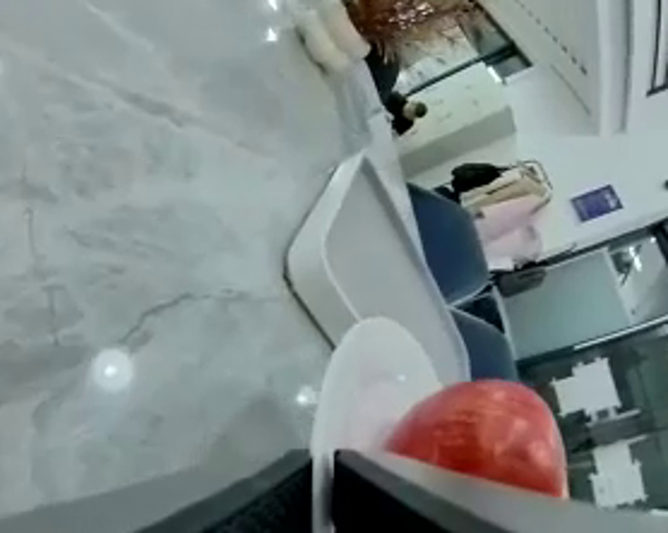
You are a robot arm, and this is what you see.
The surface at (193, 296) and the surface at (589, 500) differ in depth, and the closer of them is the surface at (193, 296).
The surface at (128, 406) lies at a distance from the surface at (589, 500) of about 398.5 centimeters.
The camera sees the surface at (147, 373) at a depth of 14.6 centimeters.
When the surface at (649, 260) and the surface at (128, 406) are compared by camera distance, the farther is the surface at (649, 260).
